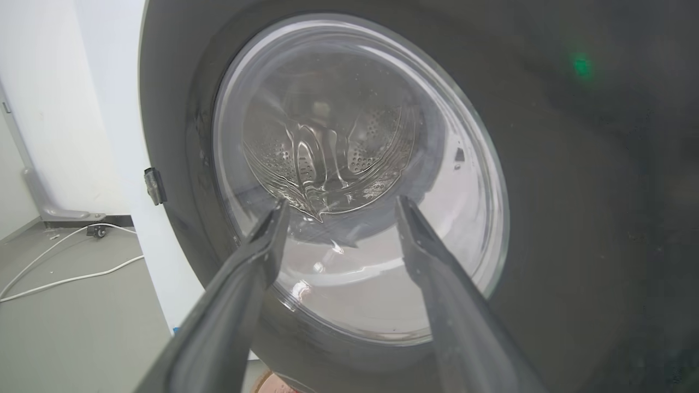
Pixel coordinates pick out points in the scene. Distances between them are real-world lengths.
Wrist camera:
Please determine how far apart the spot at pixel <76, 166> and the spot at pixel <119, 93> are.
Answer: 875 millimeters
Depth estimate for the spot at pixel <49, 59>, please.
Answer: 746 millimeters
Is the gap between the camera and the spot at pixel <130, 273> smaller than 400 millimeters? True or false?
Answer: false
